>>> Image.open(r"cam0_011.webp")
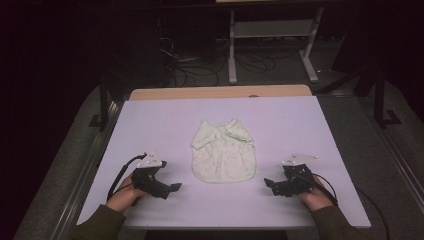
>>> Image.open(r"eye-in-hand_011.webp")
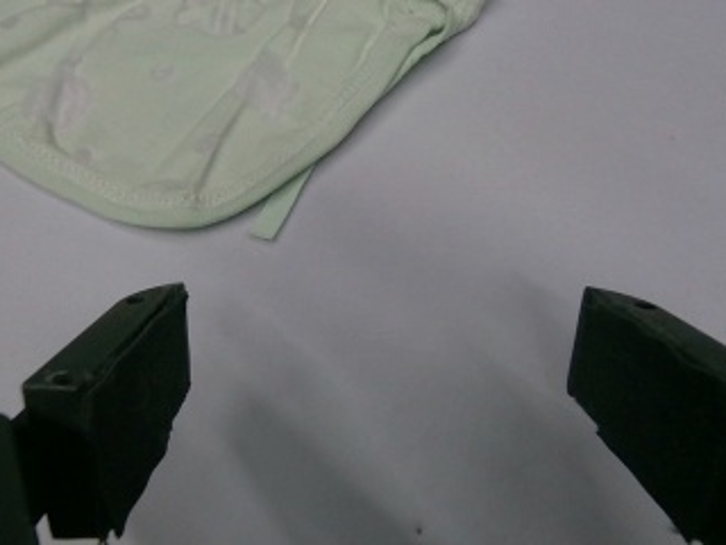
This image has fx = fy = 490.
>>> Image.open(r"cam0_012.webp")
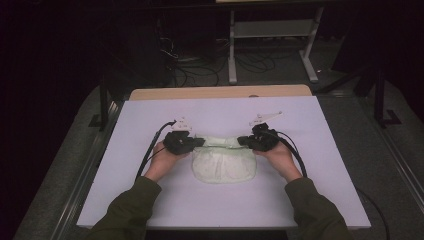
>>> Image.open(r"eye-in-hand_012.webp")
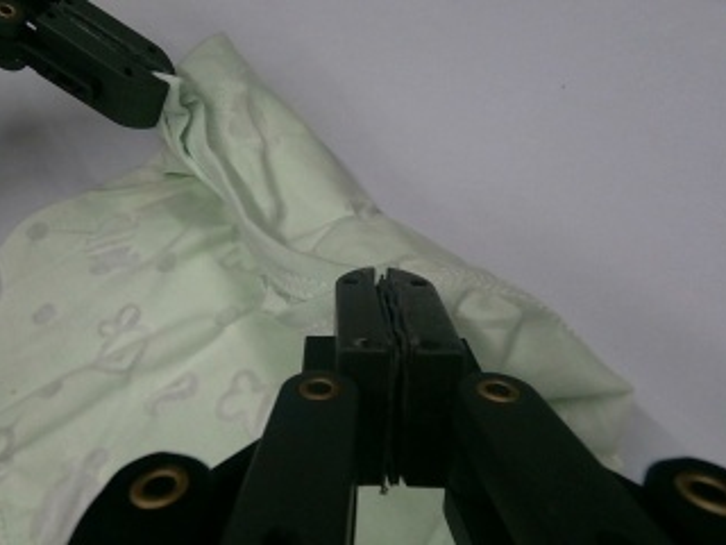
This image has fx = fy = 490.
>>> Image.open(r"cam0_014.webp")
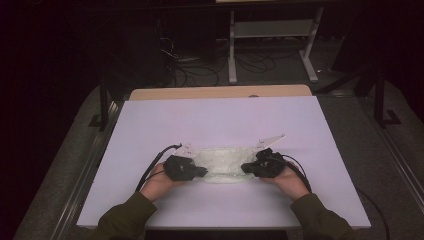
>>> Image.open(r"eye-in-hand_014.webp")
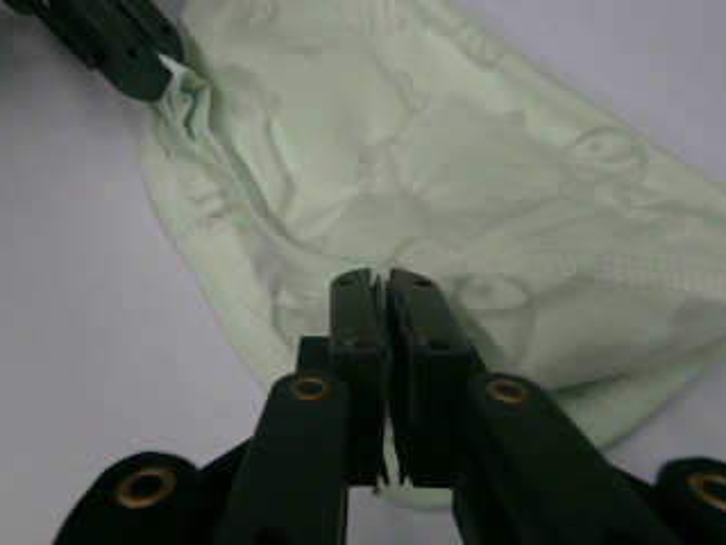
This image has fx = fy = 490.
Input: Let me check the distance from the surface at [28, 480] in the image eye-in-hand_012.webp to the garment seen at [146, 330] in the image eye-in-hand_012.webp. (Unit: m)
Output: 0.056 meters
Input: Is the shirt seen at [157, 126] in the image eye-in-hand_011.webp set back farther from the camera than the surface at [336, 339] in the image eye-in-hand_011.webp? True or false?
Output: True
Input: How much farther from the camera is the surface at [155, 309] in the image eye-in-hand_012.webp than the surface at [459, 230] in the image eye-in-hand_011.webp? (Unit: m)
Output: 0.035 meters
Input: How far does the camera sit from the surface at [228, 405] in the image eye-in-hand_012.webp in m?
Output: 0.152 meters
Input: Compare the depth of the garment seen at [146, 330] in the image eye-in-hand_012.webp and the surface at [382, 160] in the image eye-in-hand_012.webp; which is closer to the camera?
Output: The garment seen at [146, 330] in the image eye-in-hand_012.webp
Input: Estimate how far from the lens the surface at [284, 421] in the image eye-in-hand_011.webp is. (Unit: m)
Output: 0.110 meters
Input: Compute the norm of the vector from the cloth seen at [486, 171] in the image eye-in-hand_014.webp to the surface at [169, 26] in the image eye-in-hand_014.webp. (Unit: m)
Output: 0.116 meters
